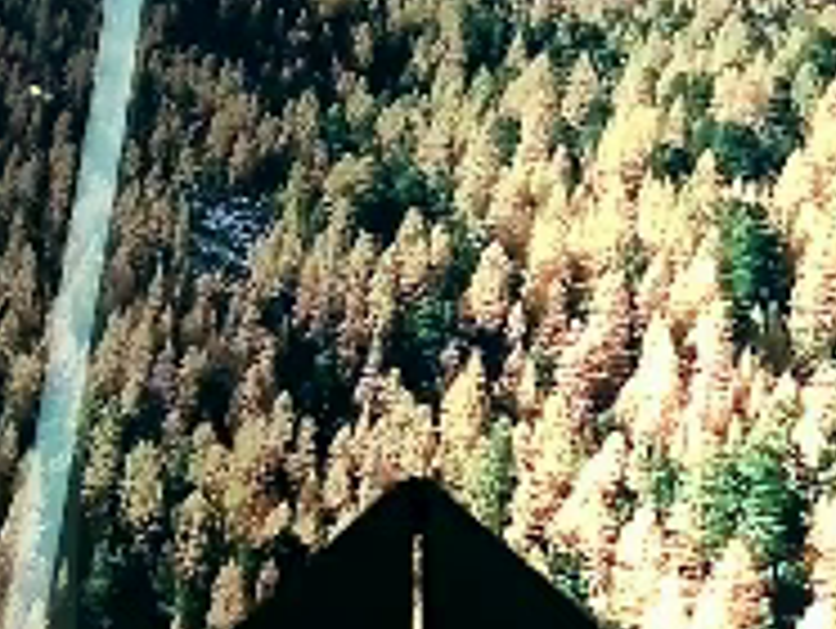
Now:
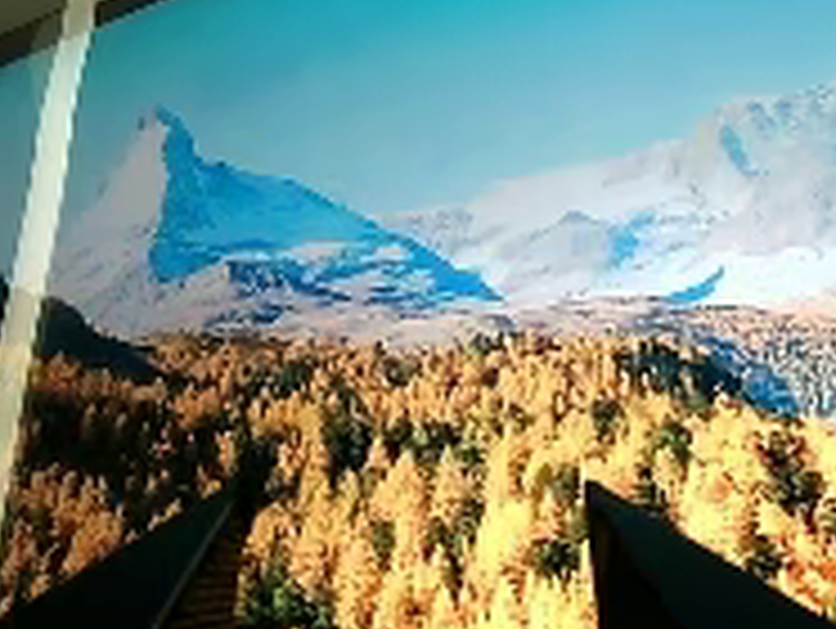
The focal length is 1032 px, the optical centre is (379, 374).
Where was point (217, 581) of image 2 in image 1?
on the gripper
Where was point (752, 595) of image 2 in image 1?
on the gripper
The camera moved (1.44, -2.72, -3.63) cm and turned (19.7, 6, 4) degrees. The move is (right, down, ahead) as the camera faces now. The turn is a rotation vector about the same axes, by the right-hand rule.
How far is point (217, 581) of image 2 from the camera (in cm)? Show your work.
In image 1: it moves with the camera, so can't triangulate
Depth by eye ≈ 14.5 cm
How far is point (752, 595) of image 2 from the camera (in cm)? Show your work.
In image 1: it moves with the camera, so can't triangulate
Depth by eye ≈ 12.4 cm
